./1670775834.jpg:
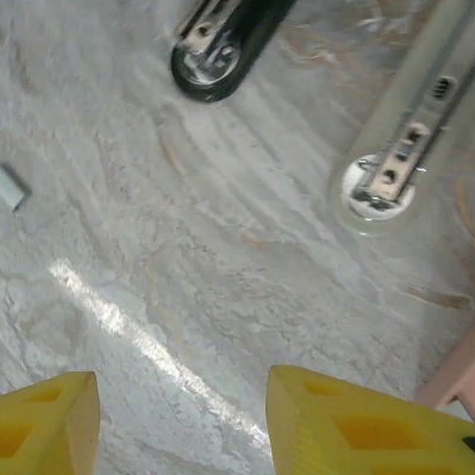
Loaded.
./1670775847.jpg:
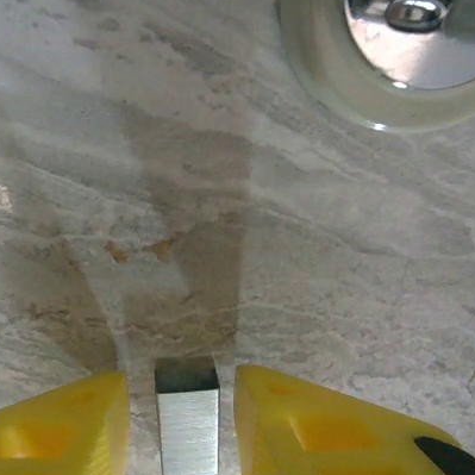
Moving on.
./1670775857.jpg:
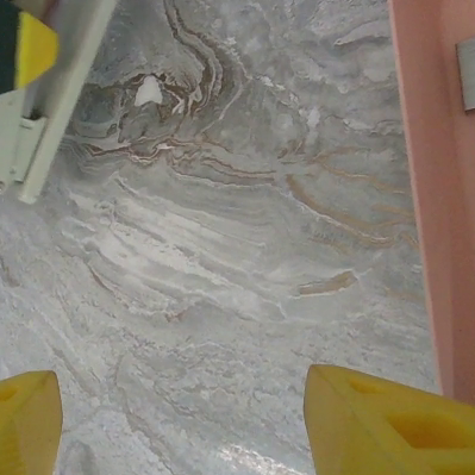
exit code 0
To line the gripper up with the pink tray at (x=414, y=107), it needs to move 0.071 meters right.
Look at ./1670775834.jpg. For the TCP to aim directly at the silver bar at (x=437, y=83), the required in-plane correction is 0.095 meters right and 0.043 meters up.
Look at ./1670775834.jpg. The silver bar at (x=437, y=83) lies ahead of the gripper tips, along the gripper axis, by 0.105 meters.
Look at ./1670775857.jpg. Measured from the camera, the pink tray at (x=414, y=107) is 0.140 meters away.
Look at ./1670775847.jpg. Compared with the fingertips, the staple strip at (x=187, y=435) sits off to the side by 0.001 meters right.
